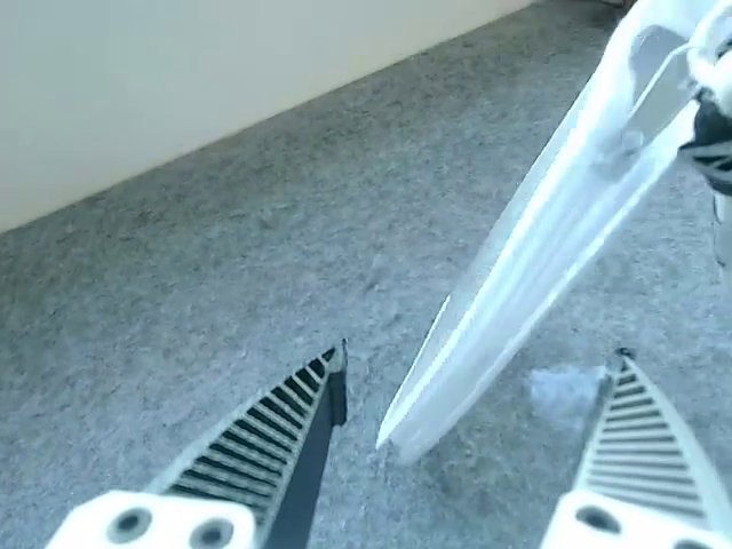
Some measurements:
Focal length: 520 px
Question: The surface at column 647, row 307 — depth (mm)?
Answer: Its depth is about 320 mm.

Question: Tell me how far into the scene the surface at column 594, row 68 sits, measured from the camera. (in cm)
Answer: It's roughly 46.3 cm from the lens.

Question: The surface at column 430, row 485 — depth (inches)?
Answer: Its depth is about 10.4 in.

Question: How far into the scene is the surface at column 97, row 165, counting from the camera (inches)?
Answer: It's 16.9 in away.

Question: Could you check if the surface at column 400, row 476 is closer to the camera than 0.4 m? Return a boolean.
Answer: true

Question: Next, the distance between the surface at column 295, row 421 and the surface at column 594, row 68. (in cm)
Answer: It comes to 47.1 cm.

